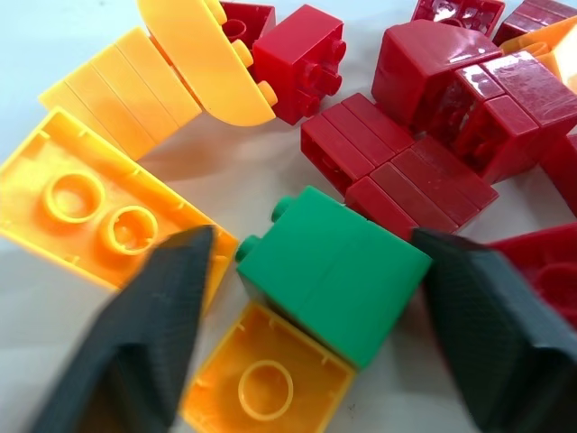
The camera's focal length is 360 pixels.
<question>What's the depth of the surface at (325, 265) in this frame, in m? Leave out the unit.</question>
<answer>0.088</answer>
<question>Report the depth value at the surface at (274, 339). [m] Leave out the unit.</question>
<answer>0.093</answer>
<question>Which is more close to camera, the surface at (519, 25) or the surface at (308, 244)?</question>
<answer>surface at (308, 244)</answer>
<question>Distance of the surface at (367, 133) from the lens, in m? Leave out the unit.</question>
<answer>0.125</answer>
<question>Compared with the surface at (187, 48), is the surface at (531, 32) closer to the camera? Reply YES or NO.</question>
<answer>NO</answer>
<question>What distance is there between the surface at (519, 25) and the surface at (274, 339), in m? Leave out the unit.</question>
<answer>0.153</answer>
